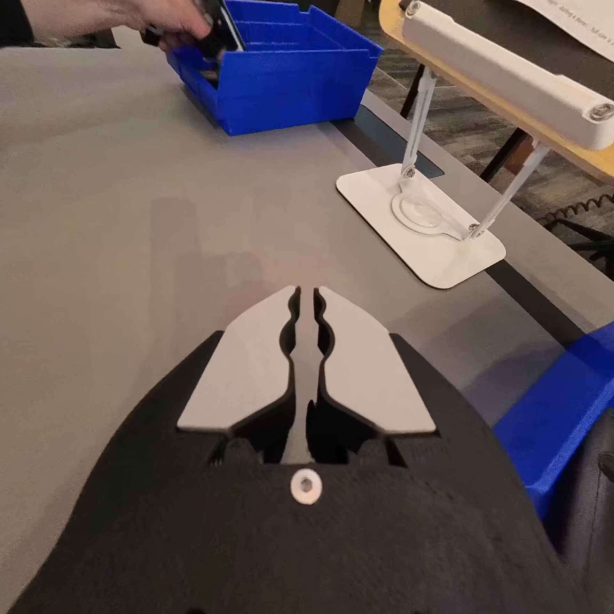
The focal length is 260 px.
Camera distance of pixel (297, 508)? Use inches. Digits only.
1.8
Pick the nearer of pixel (509, 73) and pixel (217, 9).
pixel (509, 73)
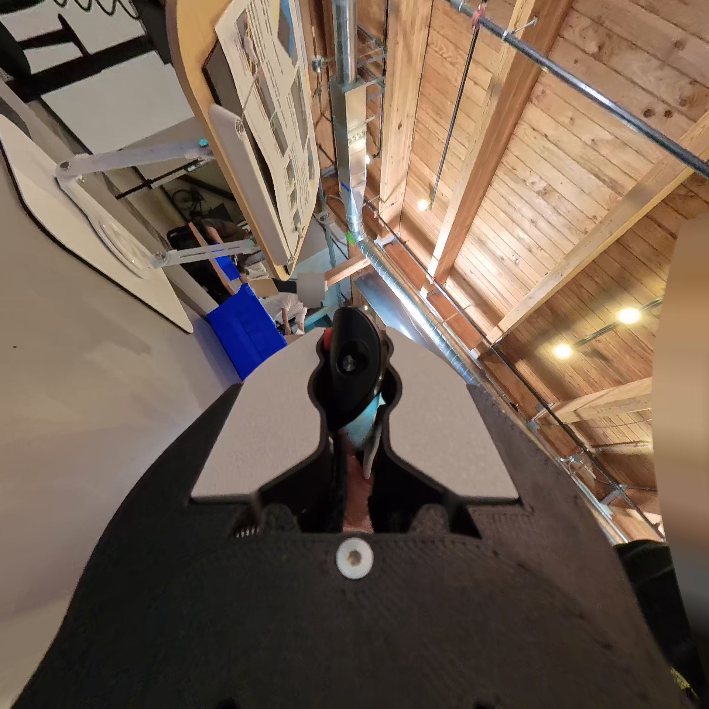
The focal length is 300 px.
Camera distance of pixel (437, 176)? Use inches. Digits only.
140.2
Pick the nearer of pixel (418, 209) and pixel (30, 146).
pixel (30, 146)
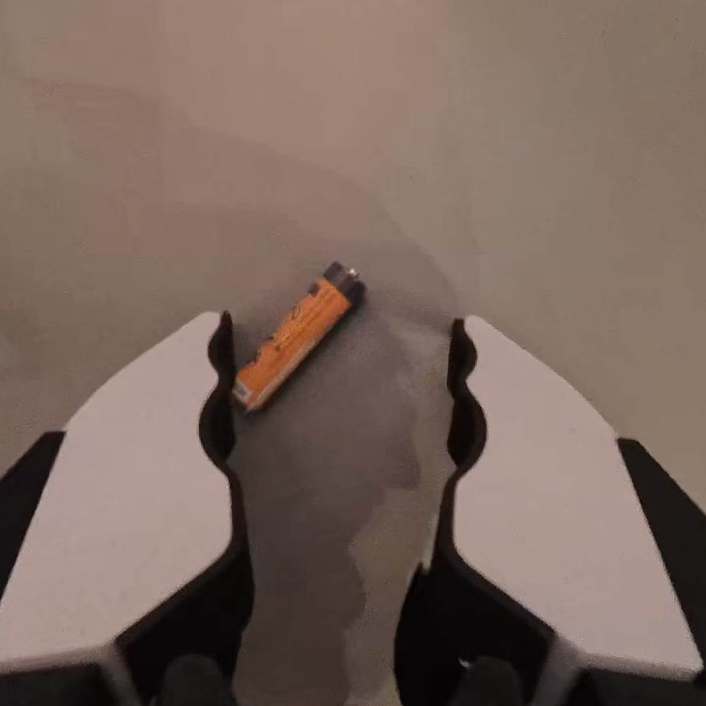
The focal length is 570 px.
Camera distance of pixel (193, 509)? Use inches. Digits only.
3.0
Pick the nearer of pixel (635, 533) and pixel (441, 356).
pixel (635, 533)
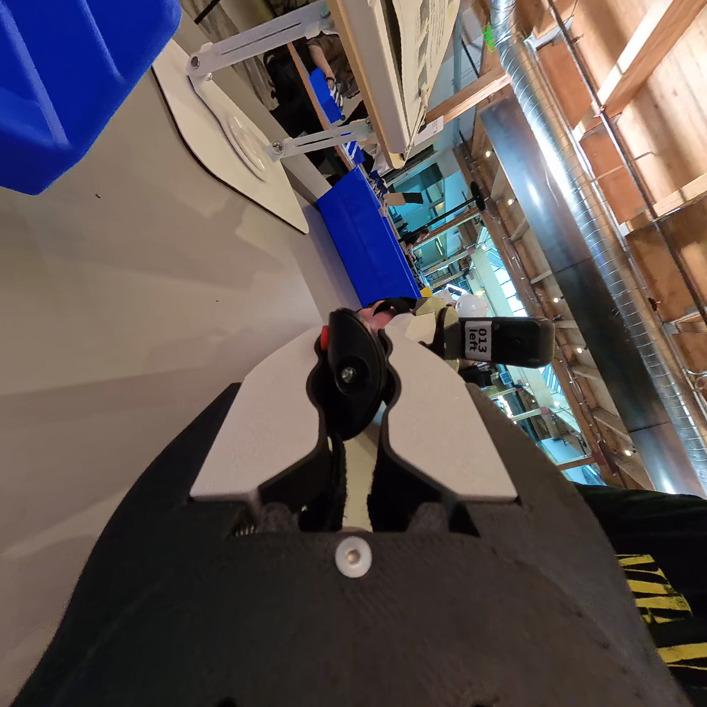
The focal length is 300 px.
Camera distance of pixel (154, 455)? Use inches. Digits only.
5.1
Pick the nearer of pixel (660, 552) and pixel (555, 475).
pixel (555, 475)
